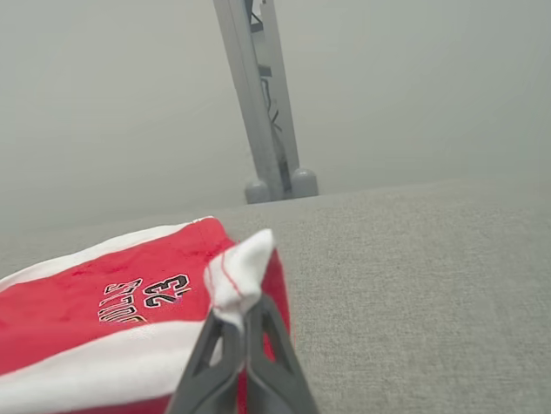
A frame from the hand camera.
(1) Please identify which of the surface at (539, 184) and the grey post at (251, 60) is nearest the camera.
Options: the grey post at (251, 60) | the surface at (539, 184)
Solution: the surface at (539, 184)
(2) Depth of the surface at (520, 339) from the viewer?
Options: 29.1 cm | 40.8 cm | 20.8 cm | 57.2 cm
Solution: 20.8 cm
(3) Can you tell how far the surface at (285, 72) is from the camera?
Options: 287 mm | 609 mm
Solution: 609 mm
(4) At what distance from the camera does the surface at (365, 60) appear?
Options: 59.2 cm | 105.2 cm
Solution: 59.2 cm
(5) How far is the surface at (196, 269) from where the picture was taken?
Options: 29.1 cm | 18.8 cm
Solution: 29.1 cm
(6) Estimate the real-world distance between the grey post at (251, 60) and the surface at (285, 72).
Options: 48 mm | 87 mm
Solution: 48 mm
